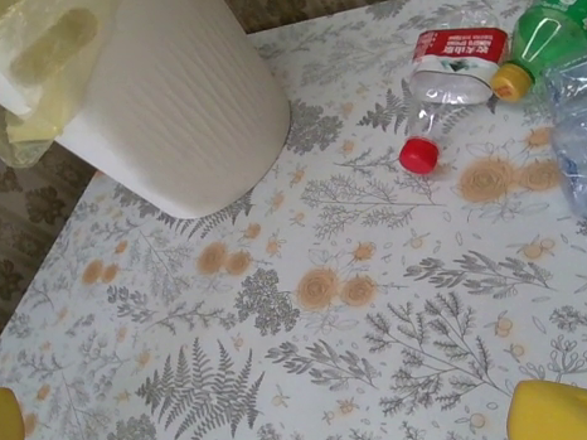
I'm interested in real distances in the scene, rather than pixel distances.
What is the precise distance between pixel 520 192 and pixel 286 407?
258 mm

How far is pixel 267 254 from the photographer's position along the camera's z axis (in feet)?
1.67

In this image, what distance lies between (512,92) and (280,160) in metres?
0.25

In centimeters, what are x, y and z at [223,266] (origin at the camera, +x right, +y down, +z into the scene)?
(-7.7, 5.1, 53.3)

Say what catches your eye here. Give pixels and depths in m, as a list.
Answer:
- red cap (420, 155): 0.428 m

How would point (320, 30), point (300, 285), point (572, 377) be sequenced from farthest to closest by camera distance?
point (320, 30)
point (300, 285)
point (572, 377)

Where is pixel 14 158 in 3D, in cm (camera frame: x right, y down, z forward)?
(-27.6, -6.1, 46.6)

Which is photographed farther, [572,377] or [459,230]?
[459,230]

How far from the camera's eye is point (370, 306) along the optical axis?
41.8cm

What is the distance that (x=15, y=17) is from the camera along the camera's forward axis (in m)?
0.35

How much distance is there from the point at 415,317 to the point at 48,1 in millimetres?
370

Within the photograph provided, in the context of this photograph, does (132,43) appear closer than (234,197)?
Yes

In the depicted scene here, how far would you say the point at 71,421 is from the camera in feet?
1.73

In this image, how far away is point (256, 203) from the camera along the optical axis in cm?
55.9

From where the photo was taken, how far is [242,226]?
550 mm

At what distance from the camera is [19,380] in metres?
0.62

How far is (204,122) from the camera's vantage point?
49.2cm

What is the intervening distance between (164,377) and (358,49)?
44.1cm
